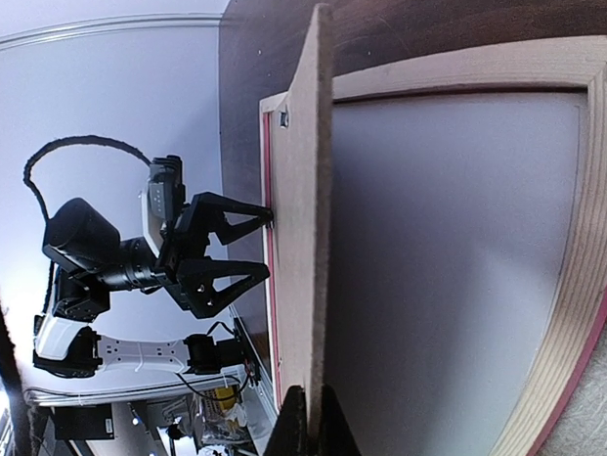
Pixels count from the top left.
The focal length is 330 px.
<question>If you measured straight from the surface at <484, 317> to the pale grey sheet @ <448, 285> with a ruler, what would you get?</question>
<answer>Around 2.5 centimetres.</answer>
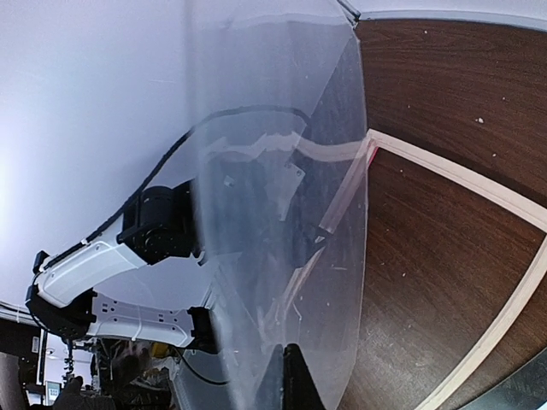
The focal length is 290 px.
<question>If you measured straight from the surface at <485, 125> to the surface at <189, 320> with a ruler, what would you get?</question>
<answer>Around 58.0 centimetres.</answer>
